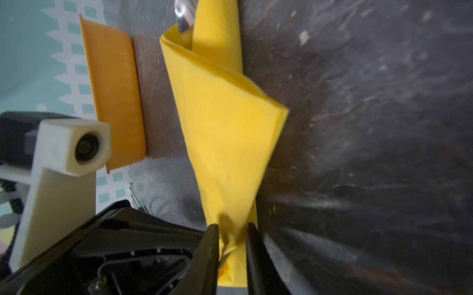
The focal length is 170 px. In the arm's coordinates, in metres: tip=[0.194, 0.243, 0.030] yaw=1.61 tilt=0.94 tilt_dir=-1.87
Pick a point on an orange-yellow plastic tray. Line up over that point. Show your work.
Orange-yellow plastic tray: pixel (107, 43)
Where the gripper would land: (230, 235)
Offset right in the picture ≈ -0.271 m
Offset up in the picture ≈ 0.157 m
Picture right, in the arm's axes = (cos(yaw), sin(yaw)) = (cos(1.61), sin(1.61)) = (-0.039, 0.999)
Picture up, in the arm's axes = (-sin(yaw), cos(yaw)) = (-0.999, -0.039)
Move = offset right × picture right + offset up × picture up = -0.271 × (-0.039, 0.999) + 0.157 × (-0.999, -0.039) = (-0.146, -0.277) m
Goal = tip + move = (0.194, 0.243) + (-0.146, -0.277) = (0.048, -0.034) m
Length of the move = √((-0.146)² + (-0.277)²) = 0.313 m
Lined up before the move (within 0.02 m)? 0.313 ≥ 0.02, so no
